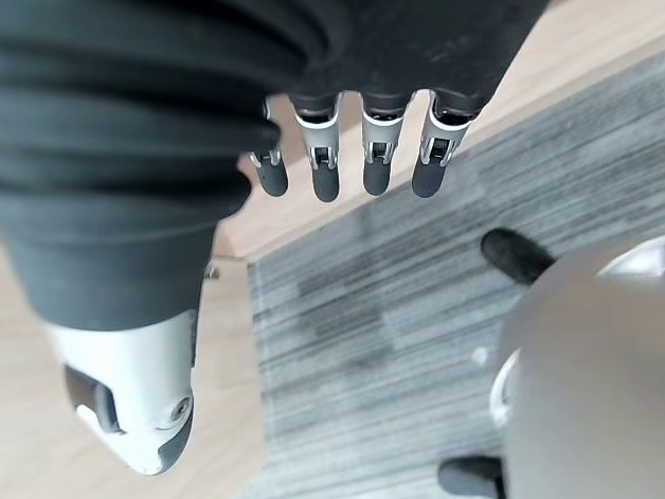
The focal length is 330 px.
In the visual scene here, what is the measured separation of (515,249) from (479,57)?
1.888ft

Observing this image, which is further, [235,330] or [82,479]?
[235,330]

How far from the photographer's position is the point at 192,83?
0.137 feet

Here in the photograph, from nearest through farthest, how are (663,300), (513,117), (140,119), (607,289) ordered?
(140,119) → (663,300) → (607,289) → (513,117)

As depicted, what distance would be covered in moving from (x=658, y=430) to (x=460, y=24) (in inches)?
5.40

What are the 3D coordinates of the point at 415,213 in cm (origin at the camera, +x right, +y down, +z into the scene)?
(15.5, -6.6, 64.2)

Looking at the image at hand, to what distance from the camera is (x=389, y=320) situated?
2.108 feet

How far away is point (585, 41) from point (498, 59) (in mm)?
621

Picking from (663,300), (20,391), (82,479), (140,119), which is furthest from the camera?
(82,479)

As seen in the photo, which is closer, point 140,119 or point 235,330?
point 140,119

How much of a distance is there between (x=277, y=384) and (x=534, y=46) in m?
0.75

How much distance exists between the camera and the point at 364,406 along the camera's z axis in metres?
0.65

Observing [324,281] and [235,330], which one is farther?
[324,281]

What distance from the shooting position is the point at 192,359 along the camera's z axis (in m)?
0.07

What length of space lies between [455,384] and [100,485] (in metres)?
0.54

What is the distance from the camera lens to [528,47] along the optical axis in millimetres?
542

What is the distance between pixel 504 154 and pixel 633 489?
1.933 feet

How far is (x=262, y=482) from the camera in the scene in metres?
0.70

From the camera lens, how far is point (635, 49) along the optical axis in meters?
0.51

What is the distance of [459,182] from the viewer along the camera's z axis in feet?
2.04

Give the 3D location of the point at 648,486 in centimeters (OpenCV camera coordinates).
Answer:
(9.9, 7.4, 10.2)

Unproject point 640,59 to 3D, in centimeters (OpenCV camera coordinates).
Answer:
(44.1, -27.2, 50.8)

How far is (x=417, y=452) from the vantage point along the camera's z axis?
611 millimetres
